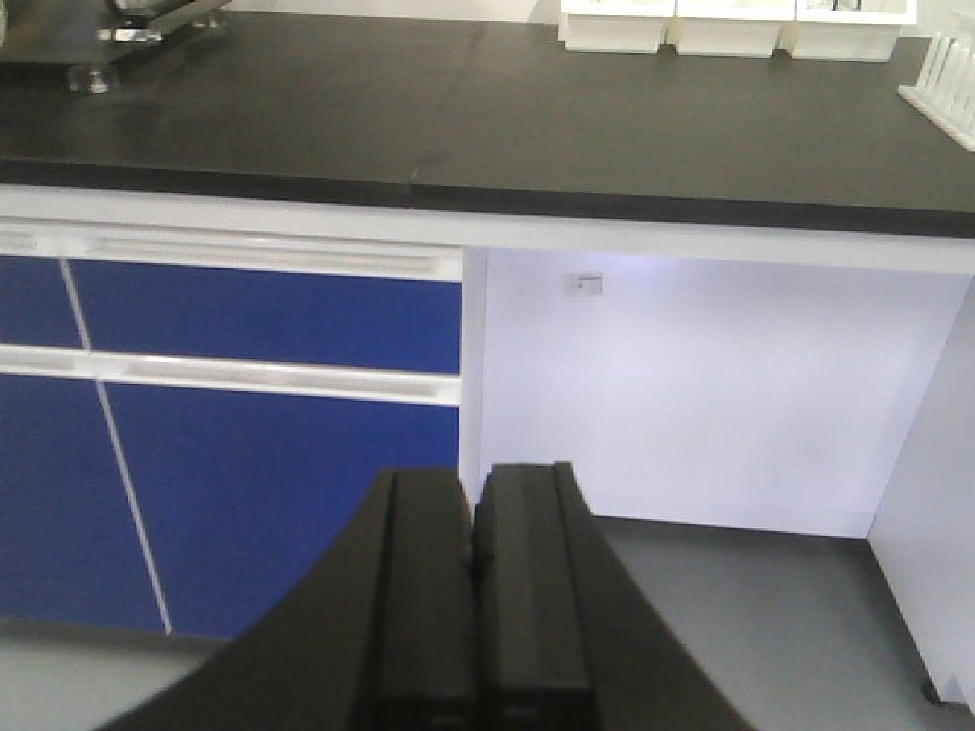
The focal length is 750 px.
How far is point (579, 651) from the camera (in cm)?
7.6
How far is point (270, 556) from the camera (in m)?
0.94
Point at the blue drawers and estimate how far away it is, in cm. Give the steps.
Location: (261, 312)
Edges: (81, 305), (457, 328)
Span in pixels = √((457 − 81)² + (328 − 305)²) = 377 px
True span ≈ 38.2 cm
Depth = focal length × true span ÷ span in pixels = 750 × 38.2 ÷ 377 = 76.0 cm
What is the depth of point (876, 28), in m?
1.02
